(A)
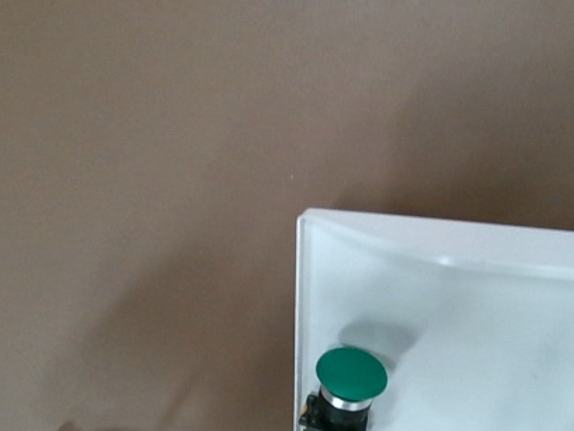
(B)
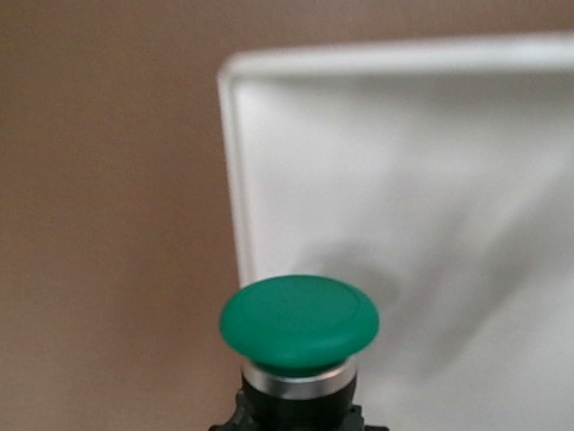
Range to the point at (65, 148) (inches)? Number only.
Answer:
11.0
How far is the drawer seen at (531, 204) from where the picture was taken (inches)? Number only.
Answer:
9.3
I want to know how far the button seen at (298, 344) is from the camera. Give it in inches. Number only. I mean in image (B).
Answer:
4.9
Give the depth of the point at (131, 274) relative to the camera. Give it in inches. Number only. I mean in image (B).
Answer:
11.5
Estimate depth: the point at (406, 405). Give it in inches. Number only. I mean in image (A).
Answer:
12.1
